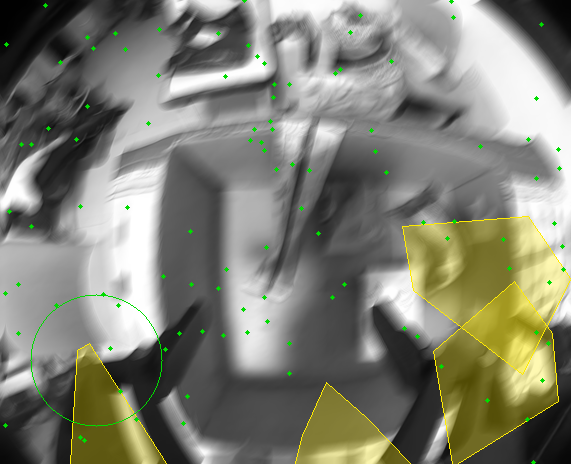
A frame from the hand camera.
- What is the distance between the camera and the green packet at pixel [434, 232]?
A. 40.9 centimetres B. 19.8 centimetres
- B
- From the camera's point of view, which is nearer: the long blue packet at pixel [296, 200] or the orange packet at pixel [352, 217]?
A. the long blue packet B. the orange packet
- A
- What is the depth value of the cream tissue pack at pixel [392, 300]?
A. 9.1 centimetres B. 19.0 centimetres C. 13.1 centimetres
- B
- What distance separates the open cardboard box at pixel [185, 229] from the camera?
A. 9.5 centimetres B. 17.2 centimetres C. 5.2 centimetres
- B
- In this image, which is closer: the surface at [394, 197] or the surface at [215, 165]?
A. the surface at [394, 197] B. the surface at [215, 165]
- B
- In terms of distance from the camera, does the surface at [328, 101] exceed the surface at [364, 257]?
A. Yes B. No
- A
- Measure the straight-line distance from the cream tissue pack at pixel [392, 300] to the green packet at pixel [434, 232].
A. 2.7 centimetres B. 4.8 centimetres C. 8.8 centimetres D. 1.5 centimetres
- C
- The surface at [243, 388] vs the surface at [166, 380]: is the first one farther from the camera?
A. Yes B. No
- A
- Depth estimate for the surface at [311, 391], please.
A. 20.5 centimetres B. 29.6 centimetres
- A
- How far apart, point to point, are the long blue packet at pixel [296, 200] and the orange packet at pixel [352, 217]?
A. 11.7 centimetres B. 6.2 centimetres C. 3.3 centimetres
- B
